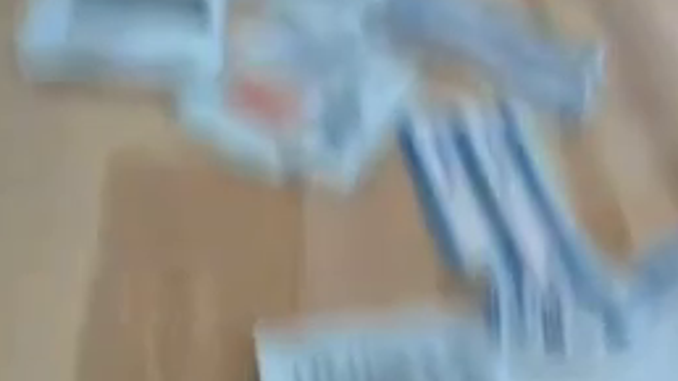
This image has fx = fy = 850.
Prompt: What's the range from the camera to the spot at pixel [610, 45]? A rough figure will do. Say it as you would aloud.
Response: two hundred ninety-nine millimetres

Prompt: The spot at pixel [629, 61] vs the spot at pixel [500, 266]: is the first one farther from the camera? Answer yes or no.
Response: yes

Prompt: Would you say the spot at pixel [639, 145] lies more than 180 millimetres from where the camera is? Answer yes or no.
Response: yes

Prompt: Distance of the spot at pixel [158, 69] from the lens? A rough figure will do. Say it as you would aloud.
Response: two hundred forty-three millimetres

